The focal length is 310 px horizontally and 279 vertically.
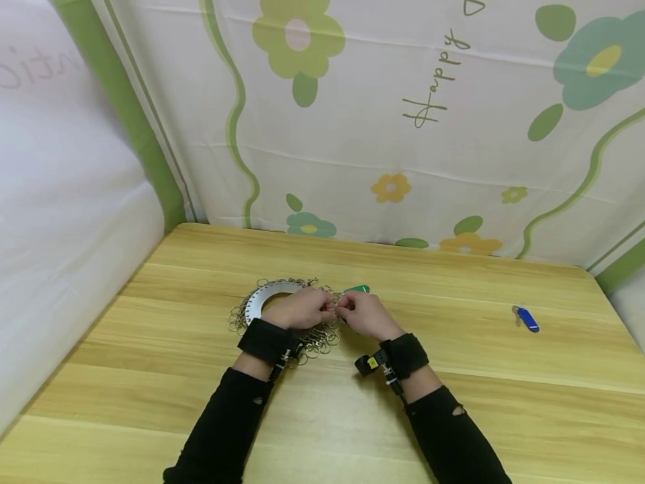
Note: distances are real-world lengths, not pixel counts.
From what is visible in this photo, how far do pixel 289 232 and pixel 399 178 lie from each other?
305 millimetres

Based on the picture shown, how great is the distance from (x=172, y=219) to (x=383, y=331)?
0.561 meters

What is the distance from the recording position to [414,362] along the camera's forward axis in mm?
418

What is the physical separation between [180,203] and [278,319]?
18.09 inches

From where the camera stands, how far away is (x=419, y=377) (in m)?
0.415

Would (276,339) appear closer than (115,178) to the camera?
Yes

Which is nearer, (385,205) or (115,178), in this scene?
(115,178)

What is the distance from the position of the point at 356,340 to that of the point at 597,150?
0.541 meters

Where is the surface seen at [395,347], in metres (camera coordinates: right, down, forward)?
(0.102, 0.163, 0.426)

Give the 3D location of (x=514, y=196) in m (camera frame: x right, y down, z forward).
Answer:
(0.373, -0.097, 0.575)

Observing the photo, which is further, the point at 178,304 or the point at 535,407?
the point at 178,304

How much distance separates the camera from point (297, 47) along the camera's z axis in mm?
433

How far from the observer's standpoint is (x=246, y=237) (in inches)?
29.59

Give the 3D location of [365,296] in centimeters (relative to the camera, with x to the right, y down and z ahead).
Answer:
(7.2, 9.9, 50.6)

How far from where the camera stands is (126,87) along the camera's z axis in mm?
528

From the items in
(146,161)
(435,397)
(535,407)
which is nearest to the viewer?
(435,397)

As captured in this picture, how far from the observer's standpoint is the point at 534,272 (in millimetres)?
675

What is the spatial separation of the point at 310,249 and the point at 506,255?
47.3 centimetres

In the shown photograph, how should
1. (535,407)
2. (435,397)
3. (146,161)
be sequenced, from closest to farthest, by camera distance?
1. (435,397)
2. (535,407)
3. (146,161)

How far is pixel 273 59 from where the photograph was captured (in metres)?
0.457

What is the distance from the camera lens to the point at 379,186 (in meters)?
0.617

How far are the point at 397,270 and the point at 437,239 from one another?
0.126 meters

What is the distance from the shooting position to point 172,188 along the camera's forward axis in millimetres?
706
